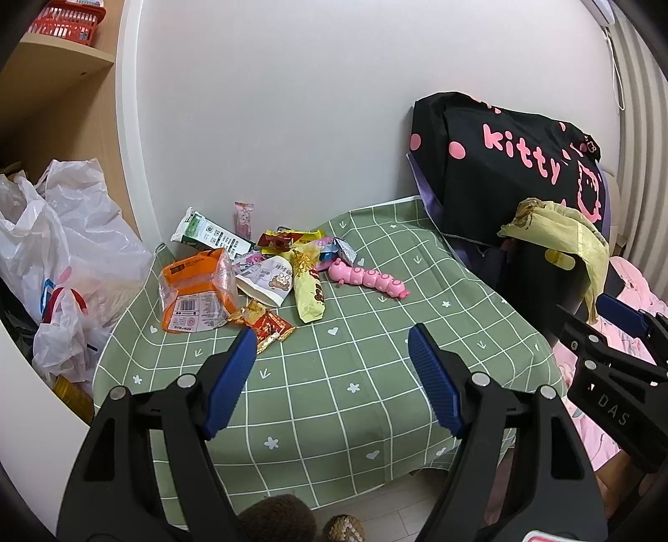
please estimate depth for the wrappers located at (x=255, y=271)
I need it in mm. roughly 440 millimeters
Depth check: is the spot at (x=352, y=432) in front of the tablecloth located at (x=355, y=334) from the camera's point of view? yep
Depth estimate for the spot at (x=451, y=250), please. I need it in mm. roughly 478 millimeters
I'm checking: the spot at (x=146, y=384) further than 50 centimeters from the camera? nope
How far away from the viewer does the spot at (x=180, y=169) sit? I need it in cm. roughly 41.3 centimeters
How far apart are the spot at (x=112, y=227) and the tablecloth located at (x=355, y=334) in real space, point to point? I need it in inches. roughly 17.7 inches
